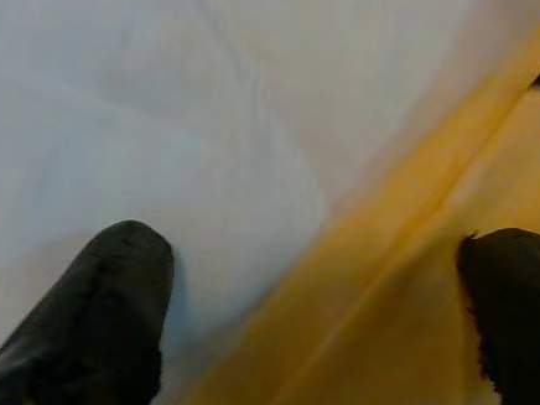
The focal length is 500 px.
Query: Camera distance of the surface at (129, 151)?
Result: About 0.108 m.
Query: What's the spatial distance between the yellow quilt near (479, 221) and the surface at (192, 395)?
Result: About 0.070 m.
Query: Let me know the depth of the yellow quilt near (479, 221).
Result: About 0.104 m.
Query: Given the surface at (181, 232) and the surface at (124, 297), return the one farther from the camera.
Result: The surface at (181, 232).
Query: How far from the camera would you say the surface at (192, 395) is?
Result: About 0.104 m.
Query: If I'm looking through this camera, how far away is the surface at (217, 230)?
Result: About 0.106 m.
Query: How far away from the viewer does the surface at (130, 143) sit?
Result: About 0.108 m.
